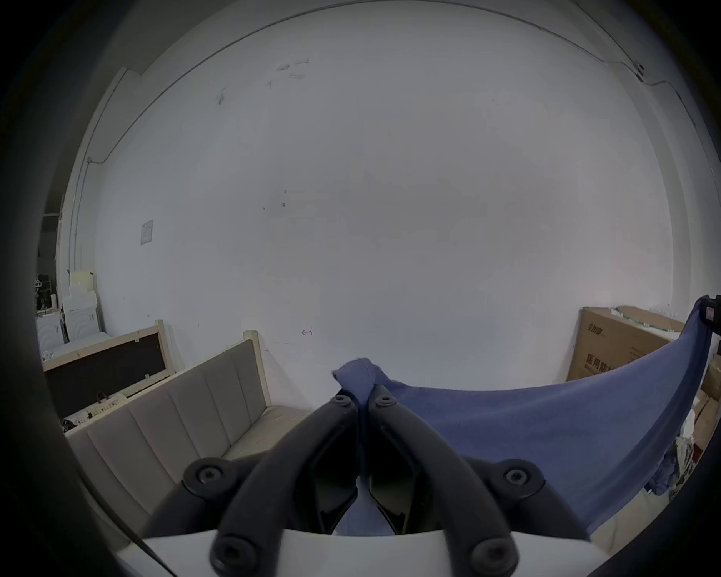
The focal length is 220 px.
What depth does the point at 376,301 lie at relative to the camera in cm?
82.8

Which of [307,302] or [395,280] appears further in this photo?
[307,302]

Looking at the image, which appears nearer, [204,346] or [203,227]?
[203,227]

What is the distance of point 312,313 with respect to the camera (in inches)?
34.74

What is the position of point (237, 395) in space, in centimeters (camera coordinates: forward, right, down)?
(73.4, -50.5, 43.5)

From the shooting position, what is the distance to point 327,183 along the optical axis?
809 mm

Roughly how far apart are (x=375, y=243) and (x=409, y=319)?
0.317m

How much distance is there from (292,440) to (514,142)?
1117 millimetres

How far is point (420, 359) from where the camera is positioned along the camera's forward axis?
2.696ft

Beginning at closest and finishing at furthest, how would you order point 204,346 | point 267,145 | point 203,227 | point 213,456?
point 213,456 → point 267,145 → point 203,227 → point 204,346

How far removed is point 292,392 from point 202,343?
633 mm

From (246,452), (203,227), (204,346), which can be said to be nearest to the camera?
(246,452)

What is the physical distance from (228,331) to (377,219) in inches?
35.70

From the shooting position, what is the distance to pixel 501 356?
2.482 feet

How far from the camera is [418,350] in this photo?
2.690ft

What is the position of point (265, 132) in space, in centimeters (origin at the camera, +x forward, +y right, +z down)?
(83.2, -46.8, -77.0)

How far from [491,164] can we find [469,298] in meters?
0.554

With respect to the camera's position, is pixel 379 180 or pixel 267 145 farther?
pixel 267 145

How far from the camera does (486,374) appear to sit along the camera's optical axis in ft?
2.546

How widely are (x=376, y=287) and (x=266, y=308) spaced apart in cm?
50.1

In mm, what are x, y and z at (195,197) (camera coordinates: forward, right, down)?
(948, -946, -522)

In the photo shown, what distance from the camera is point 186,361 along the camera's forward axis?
3.615ft

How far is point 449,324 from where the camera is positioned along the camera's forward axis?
78.6 centimetres
